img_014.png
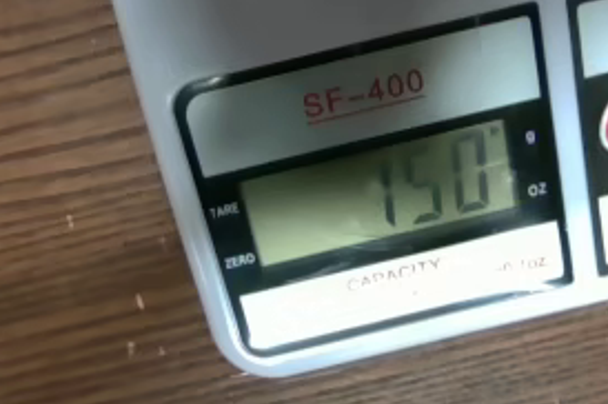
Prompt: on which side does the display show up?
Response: right

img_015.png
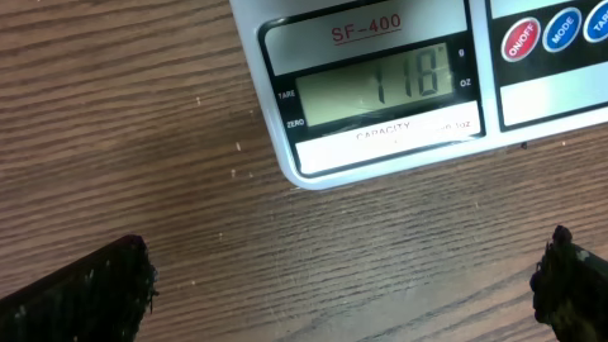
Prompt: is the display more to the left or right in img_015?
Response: right

